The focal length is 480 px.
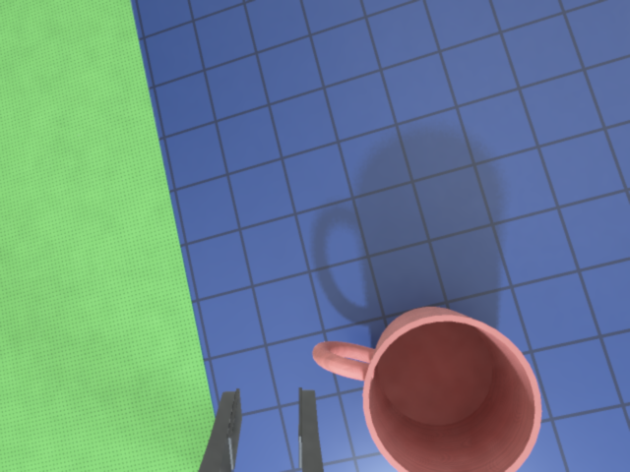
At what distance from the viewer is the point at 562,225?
34.3 cm

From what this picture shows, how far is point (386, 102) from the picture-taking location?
37.5 centimetres

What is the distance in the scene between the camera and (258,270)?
37.8 cm

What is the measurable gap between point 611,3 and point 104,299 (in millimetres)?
1306

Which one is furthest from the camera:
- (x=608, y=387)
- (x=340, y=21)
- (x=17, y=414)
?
(x=17, y=414)

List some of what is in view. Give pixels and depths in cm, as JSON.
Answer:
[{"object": "mug", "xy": [443, 393], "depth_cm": 34.1}]

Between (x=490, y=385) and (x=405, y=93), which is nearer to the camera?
(x=490, y=385)

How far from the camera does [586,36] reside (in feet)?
1.16

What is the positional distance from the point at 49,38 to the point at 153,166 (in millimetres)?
544

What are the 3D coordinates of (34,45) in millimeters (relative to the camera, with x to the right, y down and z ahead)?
(-854, -581, 1453)

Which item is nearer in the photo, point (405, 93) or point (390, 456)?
point (390, 456)

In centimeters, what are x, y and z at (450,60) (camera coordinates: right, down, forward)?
(10.5, -13.6, 37.0)

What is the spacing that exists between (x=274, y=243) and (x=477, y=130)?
0.586 feet

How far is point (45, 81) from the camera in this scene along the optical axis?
4.699 ft

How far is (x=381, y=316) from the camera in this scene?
0.36 metres

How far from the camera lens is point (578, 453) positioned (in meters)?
0.33

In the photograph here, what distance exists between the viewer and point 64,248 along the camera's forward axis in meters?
1.36

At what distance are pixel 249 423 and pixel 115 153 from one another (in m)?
1.19
